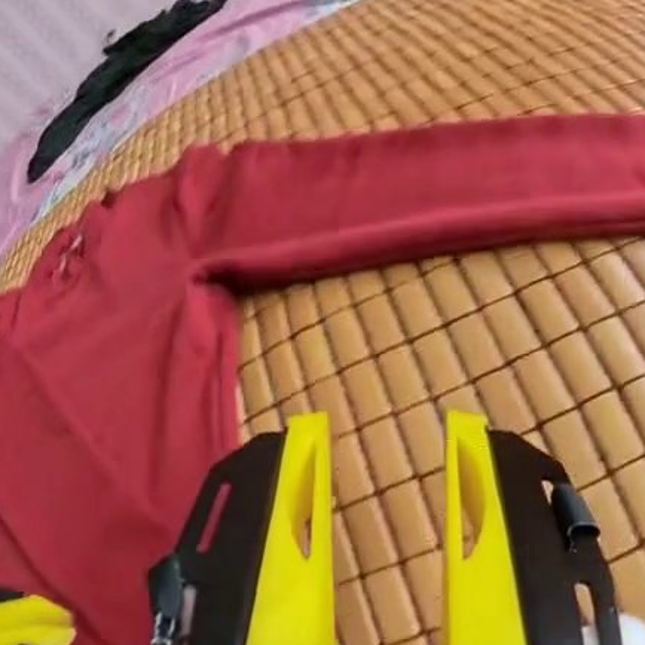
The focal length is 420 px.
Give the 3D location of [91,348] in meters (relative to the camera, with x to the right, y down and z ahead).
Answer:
(-0.240, 0.017, 0.404)

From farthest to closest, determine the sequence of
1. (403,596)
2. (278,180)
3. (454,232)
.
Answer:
(278,180) → (454,232) → (403,596)

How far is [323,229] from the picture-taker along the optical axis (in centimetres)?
32.9

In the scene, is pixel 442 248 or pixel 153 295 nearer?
pixel 442 248

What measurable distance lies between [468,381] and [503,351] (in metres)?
0.03

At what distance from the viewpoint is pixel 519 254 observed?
0.26 m

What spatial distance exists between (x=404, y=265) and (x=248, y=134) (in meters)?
0.31

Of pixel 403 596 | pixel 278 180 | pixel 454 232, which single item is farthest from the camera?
pixel 278 180

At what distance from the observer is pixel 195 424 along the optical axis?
303 mm

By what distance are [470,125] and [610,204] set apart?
0.14 metres

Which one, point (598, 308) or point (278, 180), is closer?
point (598, 308)

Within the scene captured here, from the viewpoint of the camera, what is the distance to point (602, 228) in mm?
238

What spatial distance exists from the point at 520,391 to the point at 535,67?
13.29 inches

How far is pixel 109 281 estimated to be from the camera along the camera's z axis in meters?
0.44

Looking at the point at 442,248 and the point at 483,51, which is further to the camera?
the point at 483,51

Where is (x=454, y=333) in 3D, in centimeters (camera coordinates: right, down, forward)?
(8.2, 0.5, 25.3)

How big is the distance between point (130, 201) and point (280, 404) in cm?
36.9

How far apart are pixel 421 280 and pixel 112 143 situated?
2.424ft

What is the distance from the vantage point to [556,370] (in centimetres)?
21.3

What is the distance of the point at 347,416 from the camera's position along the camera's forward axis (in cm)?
25.7

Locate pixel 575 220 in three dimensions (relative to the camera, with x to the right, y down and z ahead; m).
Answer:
(0.164, -0.076, 0.246)

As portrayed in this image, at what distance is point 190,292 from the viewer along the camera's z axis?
36.0 centimetres

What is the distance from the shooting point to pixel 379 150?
353 millimetres
